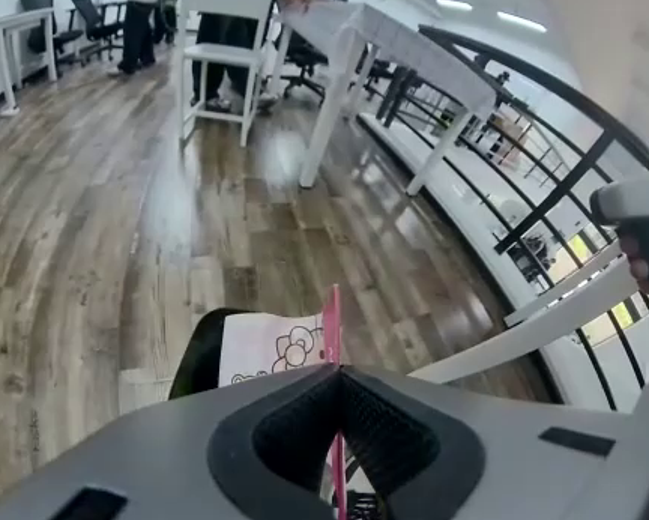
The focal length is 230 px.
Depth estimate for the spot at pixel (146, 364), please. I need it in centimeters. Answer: 45.9
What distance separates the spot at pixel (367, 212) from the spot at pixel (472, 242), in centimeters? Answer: 62.6
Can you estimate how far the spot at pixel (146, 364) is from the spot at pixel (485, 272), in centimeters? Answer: 143.6
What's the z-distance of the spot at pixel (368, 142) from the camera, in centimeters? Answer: 168.9
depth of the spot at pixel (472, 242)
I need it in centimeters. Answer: 111.2
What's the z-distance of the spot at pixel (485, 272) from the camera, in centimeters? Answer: 104.9
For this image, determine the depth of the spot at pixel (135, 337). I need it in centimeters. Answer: 48.5
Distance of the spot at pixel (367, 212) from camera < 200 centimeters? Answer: yes
